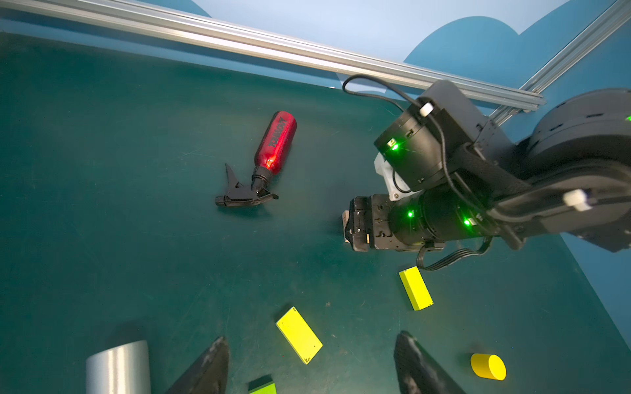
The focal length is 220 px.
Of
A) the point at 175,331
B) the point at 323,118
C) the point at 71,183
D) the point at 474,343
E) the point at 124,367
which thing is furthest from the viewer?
the point at 323,118

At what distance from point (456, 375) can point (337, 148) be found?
410 mm

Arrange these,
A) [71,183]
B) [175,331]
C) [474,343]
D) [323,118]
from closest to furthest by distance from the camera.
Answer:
[175,331] → [71,183] → [474,343] → [323,118]

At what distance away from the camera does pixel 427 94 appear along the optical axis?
158 mm

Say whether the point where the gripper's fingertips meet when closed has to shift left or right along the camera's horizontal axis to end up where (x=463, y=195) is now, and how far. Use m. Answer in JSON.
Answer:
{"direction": "right", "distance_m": 0.114}

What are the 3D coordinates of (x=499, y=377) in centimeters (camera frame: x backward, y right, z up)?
(-31.6, 27.2, -21.7)

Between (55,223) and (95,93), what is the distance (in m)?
0.216

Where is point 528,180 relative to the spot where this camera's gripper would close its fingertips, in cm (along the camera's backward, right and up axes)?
(-5.4, 14.7, 7.3)

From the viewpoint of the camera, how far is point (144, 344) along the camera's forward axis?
0.232 m

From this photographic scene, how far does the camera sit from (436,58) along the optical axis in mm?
527

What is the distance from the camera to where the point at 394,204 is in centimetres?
25.8

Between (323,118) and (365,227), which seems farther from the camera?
(323,118)

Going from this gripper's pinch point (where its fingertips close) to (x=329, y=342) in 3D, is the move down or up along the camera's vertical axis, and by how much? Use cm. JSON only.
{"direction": "down", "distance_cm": 11.2}

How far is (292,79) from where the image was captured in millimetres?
504

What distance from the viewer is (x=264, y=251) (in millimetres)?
328

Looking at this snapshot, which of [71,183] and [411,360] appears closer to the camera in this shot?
[411,360]

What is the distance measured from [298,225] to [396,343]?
0.913 feet

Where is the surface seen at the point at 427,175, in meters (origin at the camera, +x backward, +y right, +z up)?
(-0.178, 0.094, 0.030)

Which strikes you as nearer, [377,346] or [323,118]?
[377,346]

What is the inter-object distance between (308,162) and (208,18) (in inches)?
10.78

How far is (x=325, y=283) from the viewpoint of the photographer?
0.333 meters

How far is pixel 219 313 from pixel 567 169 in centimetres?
34.0

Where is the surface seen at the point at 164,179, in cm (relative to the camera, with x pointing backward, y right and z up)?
(-33.0, -22.0, 5.0)

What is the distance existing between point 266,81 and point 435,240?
451 mm

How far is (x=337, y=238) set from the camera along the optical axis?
0.370m

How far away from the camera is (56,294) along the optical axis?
244mm

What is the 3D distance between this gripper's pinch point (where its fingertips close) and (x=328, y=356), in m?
0.238
